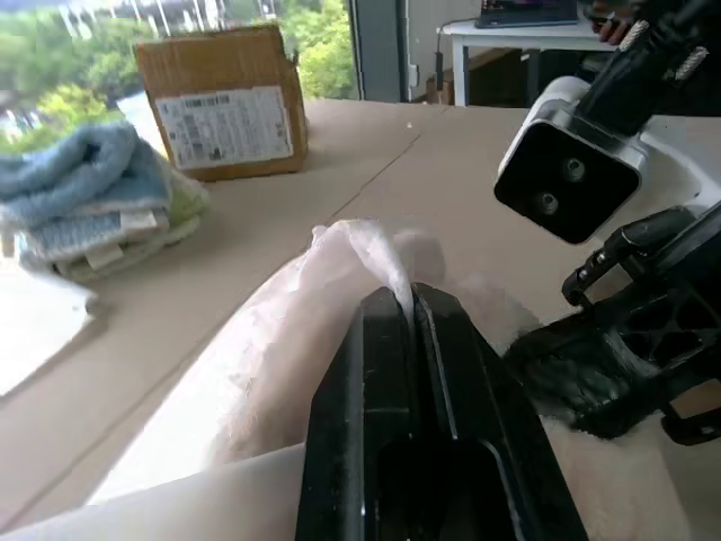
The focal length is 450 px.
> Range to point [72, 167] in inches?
Looking through the camera, point [72, 167] is about 13.6 inches away.
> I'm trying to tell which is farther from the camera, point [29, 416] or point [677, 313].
Comparing point [29, 416] with point [677, 313], the object at greater depth is point [29, 416].
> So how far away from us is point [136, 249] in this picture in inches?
The estimated depth of point [136, 249] from the camera is 14.3 inches.
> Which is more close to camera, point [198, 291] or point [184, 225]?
Of point [198, 291] and point [184, 225], the lower depth value goes to point [198, 291].
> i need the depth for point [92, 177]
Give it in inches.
From where the picture was taken, point [92, 177] is about 13.5 inches away.
